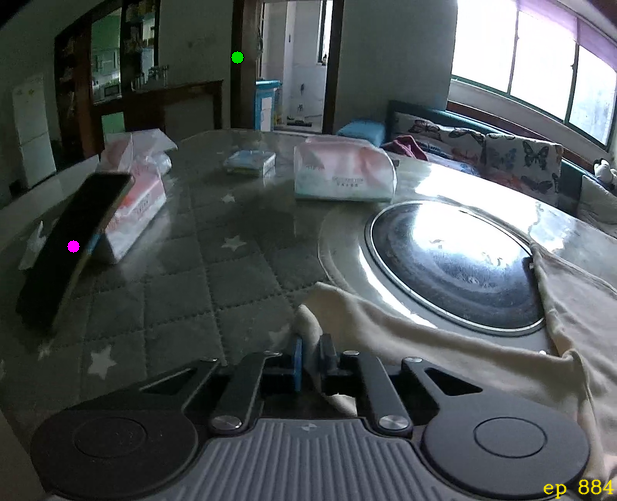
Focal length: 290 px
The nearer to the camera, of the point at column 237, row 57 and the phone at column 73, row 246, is the phone at column 73, row 246.
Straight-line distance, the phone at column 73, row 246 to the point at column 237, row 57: 229.4 cm.
